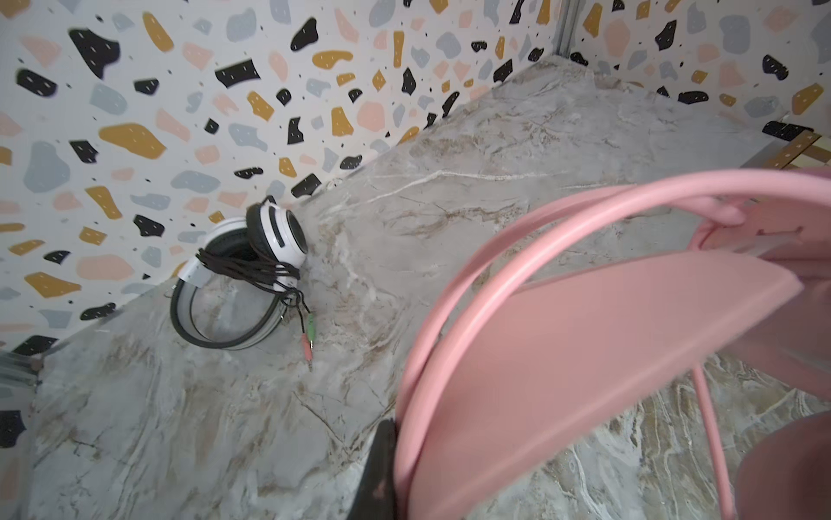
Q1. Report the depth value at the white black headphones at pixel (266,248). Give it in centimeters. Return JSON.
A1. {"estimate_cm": 39.3}

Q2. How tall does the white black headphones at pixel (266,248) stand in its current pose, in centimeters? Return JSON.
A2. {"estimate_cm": 9.9}

